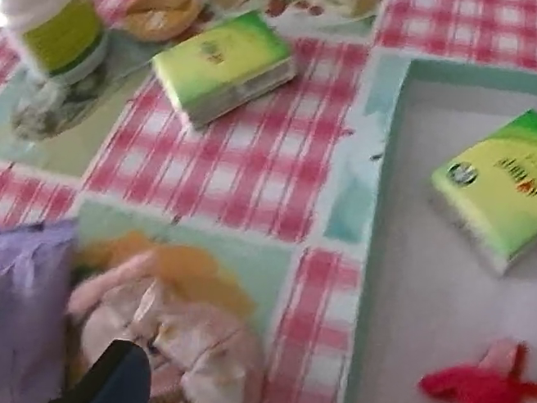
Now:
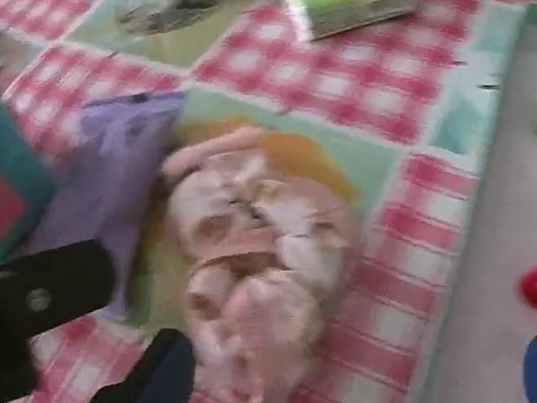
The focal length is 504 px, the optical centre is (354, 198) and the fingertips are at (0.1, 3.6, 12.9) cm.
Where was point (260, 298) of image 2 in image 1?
out of view
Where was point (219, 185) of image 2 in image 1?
[120, 325]
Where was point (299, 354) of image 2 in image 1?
out of view
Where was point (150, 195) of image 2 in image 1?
[64, 331]
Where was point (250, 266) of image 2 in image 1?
out of view
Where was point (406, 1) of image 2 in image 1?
[286, 69]
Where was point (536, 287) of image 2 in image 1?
[434, 391]
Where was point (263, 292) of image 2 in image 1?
out of view
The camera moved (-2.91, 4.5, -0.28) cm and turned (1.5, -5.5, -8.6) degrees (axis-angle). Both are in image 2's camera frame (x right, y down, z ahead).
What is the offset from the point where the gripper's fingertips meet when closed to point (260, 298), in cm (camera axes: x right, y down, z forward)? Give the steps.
Same point in image 1: out of view, so can't triangulate
Depth by eye ≈ 15.6 cm
Right of the camera = (x - centre x) × depth / focal length = (260 - 354) × 15.6 / 504 = -2.9 cm
Down from the camera = (y - centre y) × depth / focal length = (298 - 198) × 15.6 / 504 = 3.1 cm
From the fingertips = (right, down, depth) - fingertips = (-2.9, 3.1, 15.6) - (0.1, 3.6, 12.9) = (-3.0, -0.5, 2.7) cm
Is that point where the fingertips would close? no
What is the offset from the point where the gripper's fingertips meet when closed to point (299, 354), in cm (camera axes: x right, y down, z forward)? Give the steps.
Same point in image 1: out of view, so can't triangulate
Depth by eye ≈ 15.3 cm
Right of the camera ≈ -1.8 cm
Down from the camera ≈ 4.9 cm
From the fingertips = (right, down, depth) - fingertips = (-1.8, 4.9, 15.3) - (0.1, 3.6, 12.9) = (-1.9, 1.3, 2.4) cm
Is that point where the fingertips would close? no
